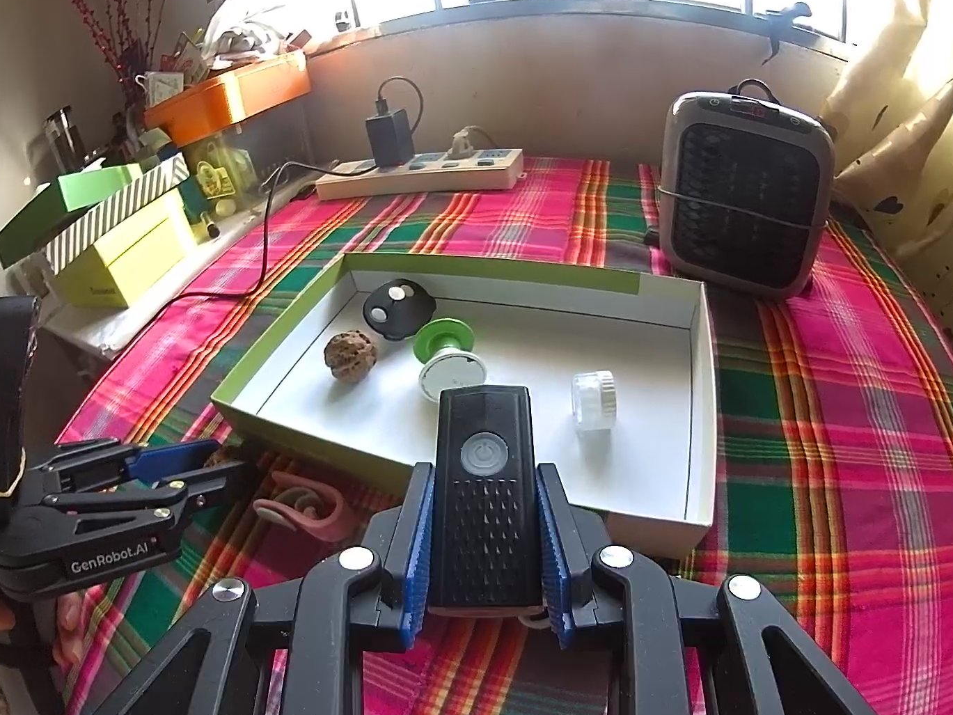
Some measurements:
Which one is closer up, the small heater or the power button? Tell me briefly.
I'd say the power button.

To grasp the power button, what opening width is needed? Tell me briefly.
13 mm, roughly.

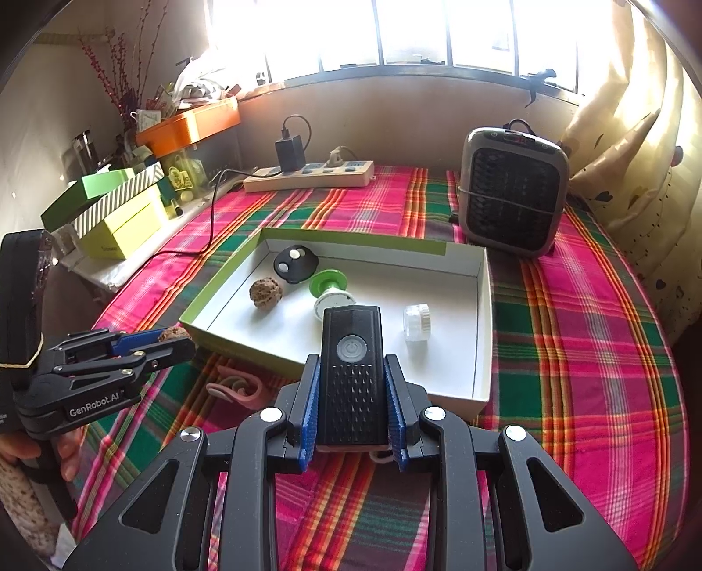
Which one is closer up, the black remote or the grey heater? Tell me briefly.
I'd say the black remote.

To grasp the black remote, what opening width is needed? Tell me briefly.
27 mm, roughly.

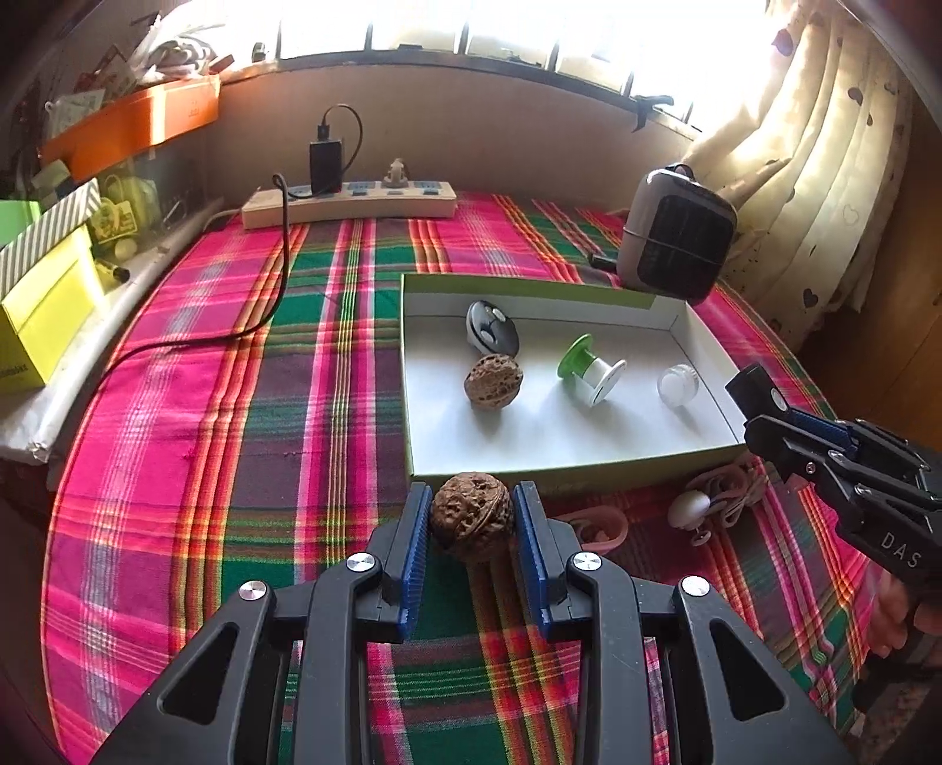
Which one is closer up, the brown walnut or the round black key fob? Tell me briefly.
I'd say the brown walnut.

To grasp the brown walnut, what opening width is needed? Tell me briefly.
26 mm, roughly.

